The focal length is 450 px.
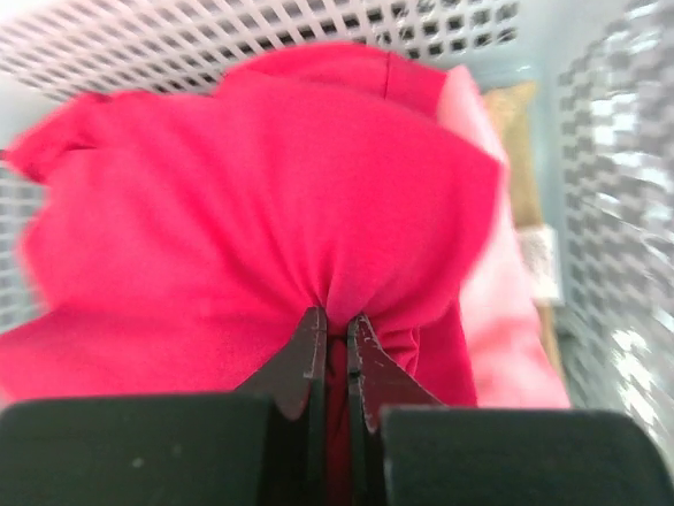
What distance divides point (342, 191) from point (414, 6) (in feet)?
0.323

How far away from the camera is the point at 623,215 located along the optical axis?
0.635ft

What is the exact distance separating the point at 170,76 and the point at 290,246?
0.478ft

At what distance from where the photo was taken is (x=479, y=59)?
0.711ft

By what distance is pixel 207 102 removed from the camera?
208 millimetres

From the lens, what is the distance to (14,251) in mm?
259

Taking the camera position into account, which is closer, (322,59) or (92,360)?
(92,360)

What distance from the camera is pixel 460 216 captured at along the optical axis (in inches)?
6.22

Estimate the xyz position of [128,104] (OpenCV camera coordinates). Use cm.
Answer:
(-10.6, -7.5, 23.0)

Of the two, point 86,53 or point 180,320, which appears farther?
point 86,53

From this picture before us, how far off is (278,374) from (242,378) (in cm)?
7.7

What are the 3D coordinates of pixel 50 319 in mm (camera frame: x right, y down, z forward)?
(-127, 29, 199)

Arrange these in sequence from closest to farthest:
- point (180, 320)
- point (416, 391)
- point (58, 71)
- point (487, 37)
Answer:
point (416, 391) → point (180, 320) → point (487, 37) → point (58, 71)

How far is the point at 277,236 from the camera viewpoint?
172mm

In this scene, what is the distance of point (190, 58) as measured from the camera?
0.235 m

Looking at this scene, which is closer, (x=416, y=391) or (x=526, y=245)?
(x=416, y=391)

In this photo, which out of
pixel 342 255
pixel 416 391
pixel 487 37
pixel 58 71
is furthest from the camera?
pixel 58 71

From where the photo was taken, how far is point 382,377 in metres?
0.089

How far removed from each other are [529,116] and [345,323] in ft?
0.487

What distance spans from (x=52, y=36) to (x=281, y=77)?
0.111 metres

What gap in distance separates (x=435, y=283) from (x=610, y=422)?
120 millimetres

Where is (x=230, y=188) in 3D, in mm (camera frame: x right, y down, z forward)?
(-45, -27, 191)

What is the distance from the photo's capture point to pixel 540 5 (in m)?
0.174
